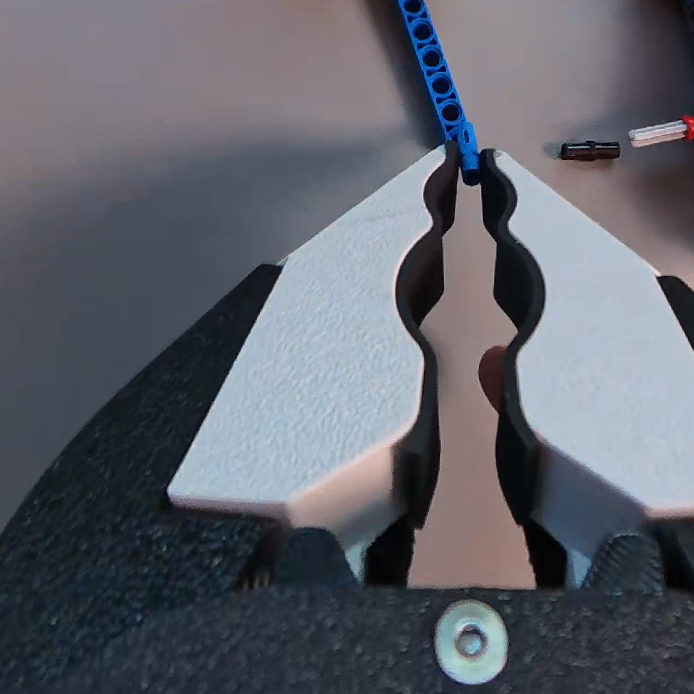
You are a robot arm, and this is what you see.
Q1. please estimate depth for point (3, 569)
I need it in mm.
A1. Roughly 72 mm.

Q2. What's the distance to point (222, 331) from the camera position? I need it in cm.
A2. Somewhere near 9.1 cm.

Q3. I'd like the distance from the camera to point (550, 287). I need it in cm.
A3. I'd estimate 8.8 cm.

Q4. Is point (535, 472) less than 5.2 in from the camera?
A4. yep

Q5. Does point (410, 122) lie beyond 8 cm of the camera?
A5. yep

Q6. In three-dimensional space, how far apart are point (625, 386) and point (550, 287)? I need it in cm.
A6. About 2.0 cm, straight-line.

